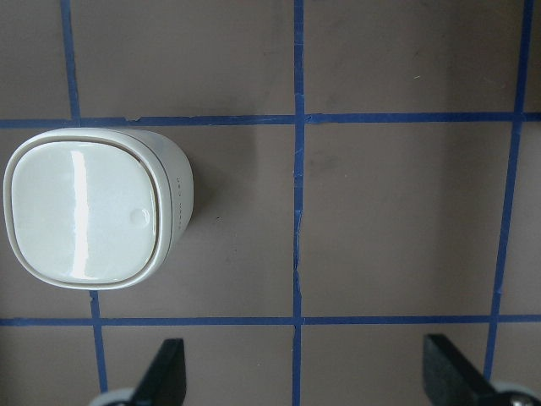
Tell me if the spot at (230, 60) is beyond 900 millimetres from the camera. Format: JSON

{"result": false}

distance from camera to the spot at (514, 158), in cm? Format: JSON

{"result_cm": 43.4}

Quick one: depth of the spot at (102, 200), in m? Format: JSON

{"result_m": 0.305}

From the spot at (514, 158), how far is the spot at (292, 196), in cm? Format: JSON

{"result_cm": 25.0}

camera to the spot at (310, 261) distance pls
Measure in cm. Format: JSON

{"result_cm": 46.1}

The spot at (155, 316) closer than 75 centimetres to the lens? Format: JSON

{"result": true}

